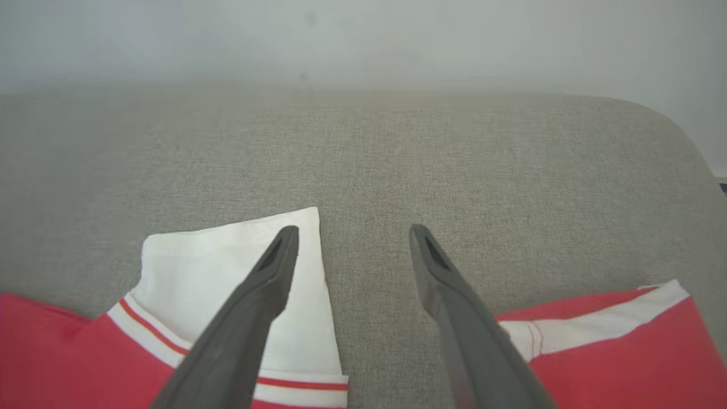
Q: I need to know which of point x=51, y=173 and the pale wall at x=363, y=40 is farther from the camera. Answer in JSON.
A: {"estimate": "pale wall at x=363, y=40"}
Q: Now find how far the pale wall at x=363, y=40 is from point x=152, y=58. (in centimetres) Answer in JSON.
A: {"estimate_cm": 33.0}
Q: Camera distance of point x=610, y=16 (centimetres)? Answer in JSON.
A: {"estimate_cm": 32.0}
